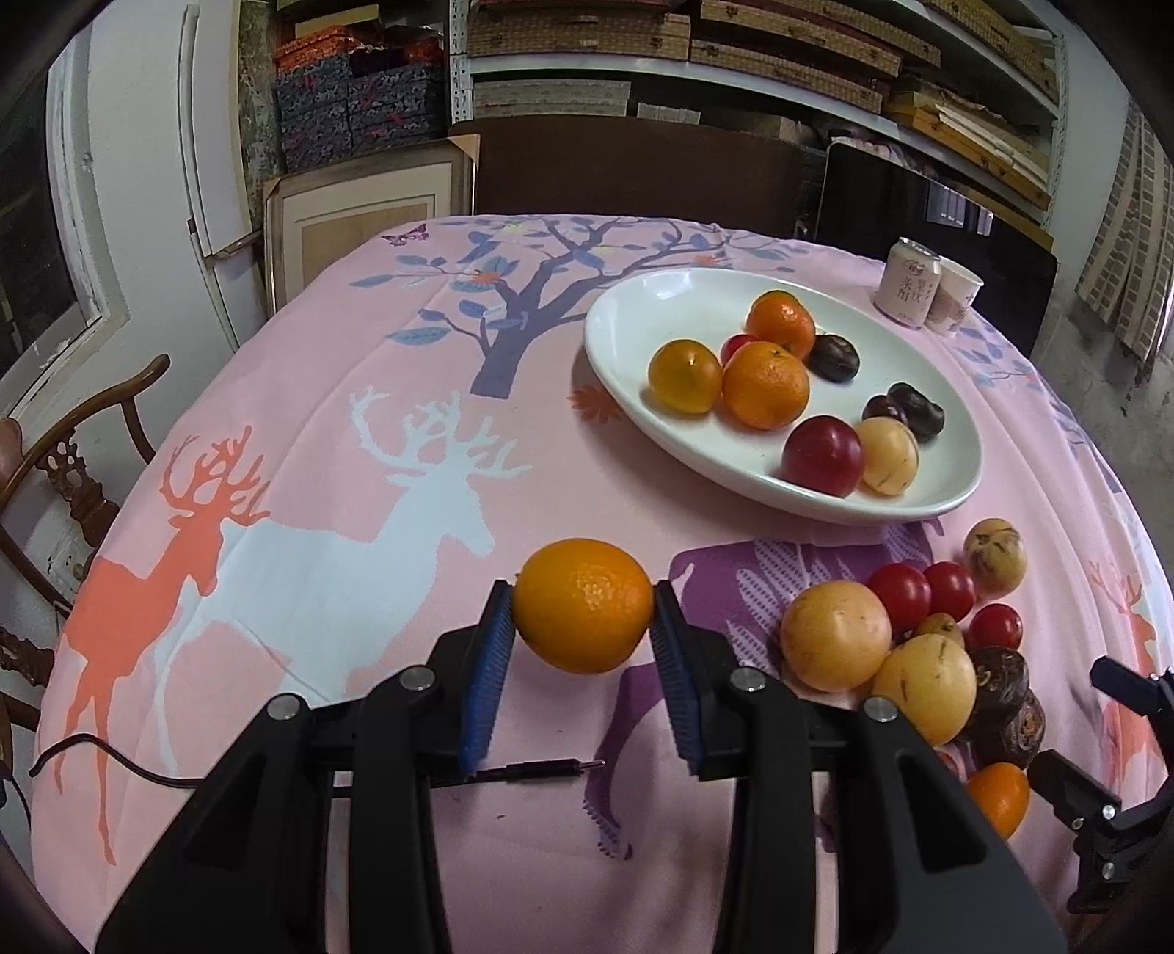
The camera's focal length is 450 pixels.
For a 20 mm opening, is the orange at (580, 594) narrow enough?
No.
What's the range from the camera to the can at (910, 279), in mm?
About 342 mm.
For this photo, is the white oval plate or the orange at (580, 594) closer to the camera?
The orange.
